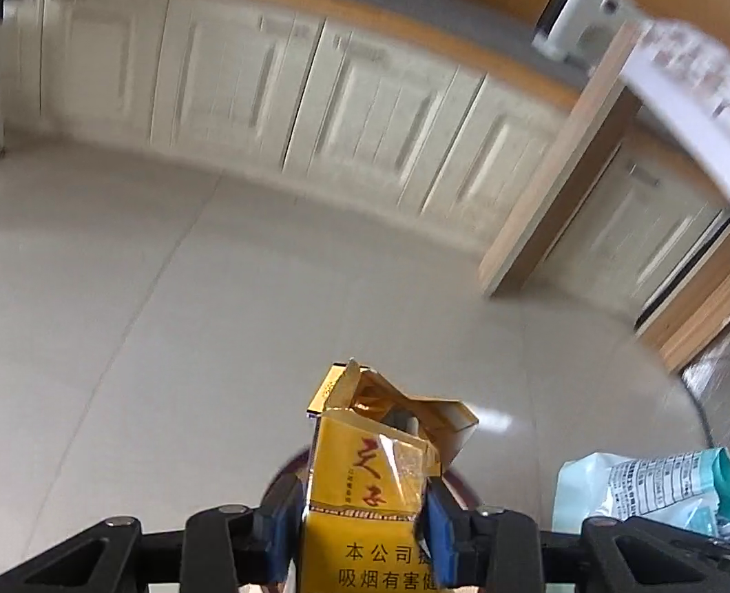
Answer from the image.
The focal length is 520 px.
(1) Report the depth value at the spot at x=419, y=290.
Solution: Its depth is about 114.5 centimeters.
(2) Looking at this photo, what's the depth of the spot at x=560, y=340?
Solution: Somewhere near 118.6 centimeters.
(3) Quick one: depth of the spot at x=594, y=419?
Solution: About 103.6 centimeters.
(4) distance from the spot at x=598, y=58 to the spot at x=560, y=340?
Solution: Around 72.0 centimeters.
(5) What depth would a depth sensor at the camera report for the spot at x=680, y=145?
Solution: Looks like 99.8 centimeters.
(6) What's the range from the camera to the spot at x=708, y=335?
Solution: It's roughly 115.1 centimeters from the lens.
(7) Give me the range from the camera to the spot at x=598, y=58.
Solution: Depth: 108.5 centimeters.
